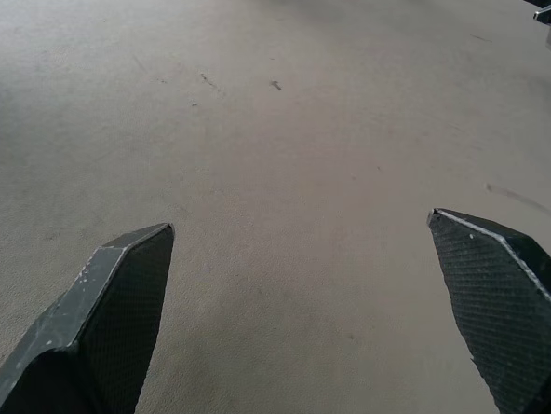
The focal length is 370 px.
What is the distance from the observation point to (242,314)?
4.43 inches

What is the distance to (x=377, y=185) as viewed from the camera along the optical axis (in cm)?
17.0

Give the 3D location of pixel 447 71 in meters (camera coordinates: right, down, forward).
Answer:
(0.131, -0.104, 0.282)

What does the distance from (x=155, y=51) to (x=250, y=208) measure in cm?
11.1

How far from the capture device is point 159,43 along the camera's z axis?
0.20 m

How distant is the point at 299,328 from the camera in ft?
0.38

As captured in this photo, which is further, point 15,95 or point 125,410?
point 15,95

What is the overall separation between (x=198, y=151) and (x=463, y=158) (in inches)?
5.77

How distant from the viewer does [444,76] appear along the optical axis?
0.27 meters

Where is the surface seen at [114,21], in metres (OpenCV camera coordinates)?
(-0.090, -0.103, 0.202)

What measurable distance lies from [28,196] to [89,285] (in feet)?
0.24

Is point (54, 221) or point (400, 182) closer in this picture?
point (54, 221)

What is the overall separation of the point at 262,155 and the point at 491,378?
0.12m

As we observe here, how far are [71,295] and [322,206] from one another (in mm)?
105

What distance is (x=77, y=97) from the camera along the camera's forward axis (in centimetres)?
15.5

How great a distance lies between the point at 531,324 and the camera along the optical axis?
6.3 centimetres

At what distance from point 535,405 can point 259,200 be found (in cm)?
10.4

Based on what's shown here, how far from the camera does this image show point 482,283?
0.08 metres

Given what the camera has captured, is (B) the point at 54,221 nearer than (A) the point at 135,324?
No

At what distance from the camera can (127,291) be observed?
7.2cm

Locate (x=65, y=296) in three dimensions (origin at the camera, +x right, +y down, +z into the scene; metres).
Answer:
(-0.038, 0.016, 0.064)

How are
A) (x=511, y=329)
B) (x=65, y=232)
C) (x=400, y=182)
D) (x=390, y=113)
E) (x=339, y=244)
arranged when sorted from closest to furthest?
(x=511, y=329) < (x=65, y=232) < (x=339, y=244) < (x=400, y=182) < (x=390, y=113)

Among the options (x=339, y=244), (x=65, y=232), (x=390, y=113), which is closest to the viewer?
(x=65, y=232)
